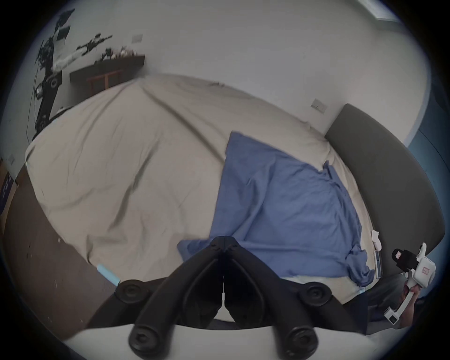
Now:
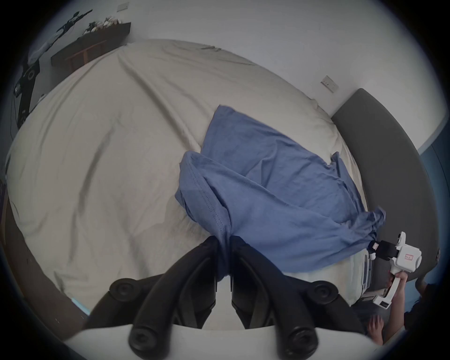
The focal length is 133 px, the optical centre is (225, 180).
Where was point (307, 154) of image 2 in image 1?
[300, 163]
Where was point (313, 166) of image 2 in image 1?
[306, 171]
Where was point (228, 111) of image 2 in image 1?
[238, 135]
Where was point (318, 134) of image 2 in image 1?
[310, 149]
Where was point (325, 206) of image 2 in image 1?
[319, 199]
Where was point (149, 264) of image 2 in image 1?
[194, 225]
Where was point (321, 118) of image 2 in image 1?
[313, 137]
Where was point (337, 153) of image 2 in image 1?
[327, 161]
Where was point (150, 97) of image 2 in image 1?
[182, 123]
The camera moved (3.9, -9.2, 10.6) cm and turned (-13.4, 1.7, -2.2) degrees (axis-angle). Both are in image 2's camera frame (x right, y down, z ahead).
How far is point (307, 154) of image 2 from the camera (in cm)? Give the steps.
In image 1: (300, 163)
Lens distortion: too large to triangulate
Depth ≈ 38.8 cm
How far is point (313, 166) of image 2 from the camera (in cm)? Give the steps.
In image 1: (306, 171)
Lens distortion: too large to triangulate
Depth ≈ 37.3 cm
